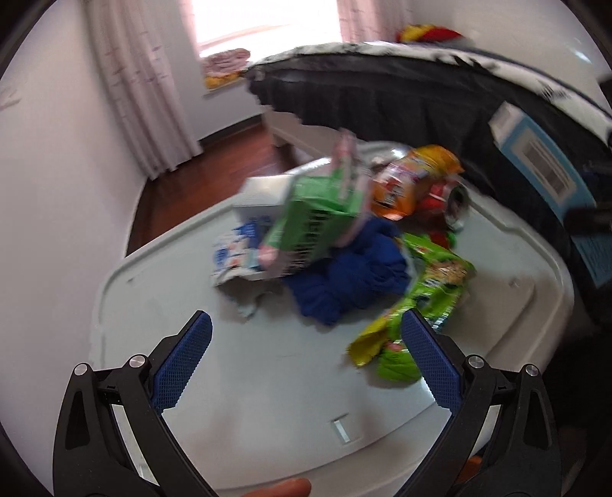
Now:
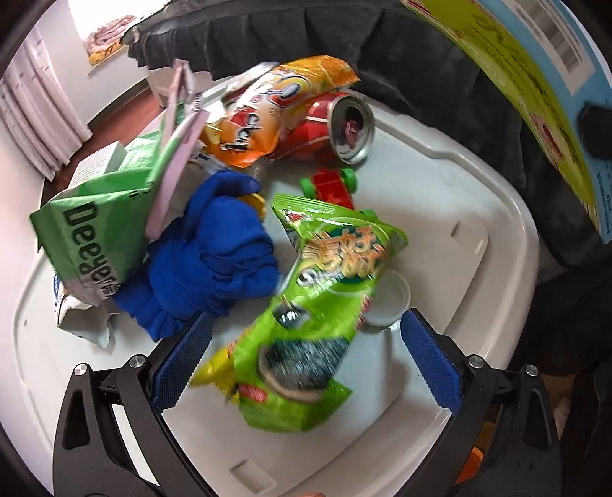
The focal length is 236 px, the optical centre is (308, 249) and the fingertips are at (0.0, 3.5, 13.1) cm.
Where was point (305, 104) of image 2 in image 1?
[429, 184]
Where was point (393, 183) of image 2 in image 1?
[477, 245]
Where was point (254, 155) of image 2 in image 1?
[396, 213]
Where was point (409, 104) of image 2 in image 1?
[493, 188]
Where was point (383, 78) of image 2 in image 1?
[475, 165]
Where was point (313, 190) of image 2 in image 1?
[429, 241]
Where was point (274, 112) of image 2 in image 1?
[412, 188]
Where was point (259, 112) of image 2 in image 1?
[403, 185]
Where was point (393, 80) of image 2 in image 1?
[482, 168]
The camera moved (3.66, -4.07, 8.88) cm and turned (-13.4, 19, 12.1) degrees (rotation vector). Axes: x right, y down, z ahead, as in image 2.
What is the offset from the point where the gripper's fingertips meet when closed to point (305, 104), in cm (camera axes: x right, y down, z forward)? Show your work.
Same point in image 1: (429, 184)
Lens distortion: too large to triangulate
Estimated depth: about 15.0 cm
Right of the camera: about -0.2 cm
Down from the camera: about -10.7 cm
Offset = (right, down, depth) - fingertips = (-0.2, -10.7, 15.0) - (0.0, 3.5, 13.1) = (-0.2, -14.2, 1.9) cm
Between the fingers? no
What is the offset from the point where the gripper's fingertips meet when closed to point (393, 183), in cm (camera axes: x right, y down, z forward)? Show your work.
Same point in image 1: (477, 245)
Lens distortion: too large to triangulate
Estimated depth: about 17.5 cm
Right of the camera: about 6.8 cm
Down from the camera: about -5.3 cm
Offset = (right, down, depth) - fingertips = (6.8, -5.3, 17.5) - (0.0, 3.5, 13.1) = (6.8, -8.8, 4.4) cm
Between the fingers? no
